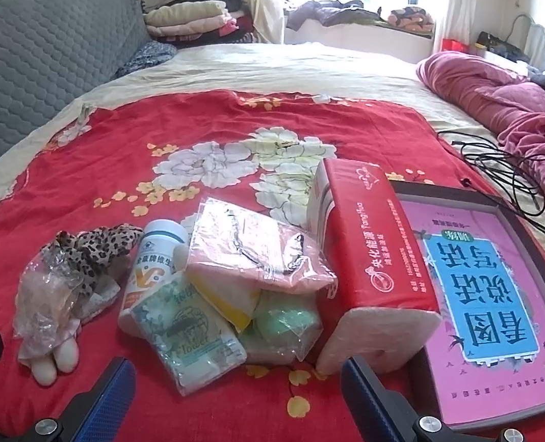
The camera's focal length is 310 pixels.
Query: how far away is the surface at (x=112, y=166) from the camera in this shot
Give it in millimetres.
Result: 476mm
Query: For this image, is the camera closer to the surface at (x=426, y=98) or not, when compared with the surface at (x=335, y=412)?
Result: no
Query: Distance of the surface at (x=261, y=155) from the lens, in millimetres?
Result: 494mm
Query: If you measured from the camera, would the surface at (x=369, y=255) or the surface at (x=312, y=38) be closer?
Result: the surface at (x=369, y=255)
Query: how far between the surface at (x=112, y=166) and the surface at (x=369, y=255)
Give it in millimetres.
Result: 444mm
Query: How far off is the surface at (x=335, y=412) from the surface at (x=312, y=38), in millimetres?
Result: 3007mm
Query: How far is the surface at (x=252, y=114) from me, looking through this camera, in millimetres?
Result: 627mm
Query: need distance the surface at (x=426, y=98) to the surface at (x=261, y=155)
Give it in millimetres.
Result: 763mm
